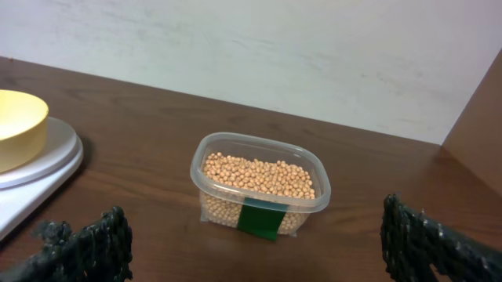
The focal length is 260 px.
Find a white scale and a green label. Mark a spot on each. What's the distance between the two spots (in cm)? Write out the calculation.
White scale: pixel (30, 181), depth ≈ 26.8 cm
Green label: pixel (260, 219), depth ≈ 27.4 cm
Gap across the image ≈ 24.9 cm
Depth gap = 27.4 - 26.8 = 0.6 cm
Distance = √(gap across the image² + depth gap²) = √(24.9² + 0.6²) = 24.9 cm
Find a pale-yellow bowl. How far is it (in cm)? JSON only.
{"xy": [23, 108], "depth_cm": 30.1}
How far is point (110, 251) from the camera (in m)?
0.085
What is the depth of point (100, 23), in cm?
53.6
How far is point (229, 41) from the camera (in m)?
0.557
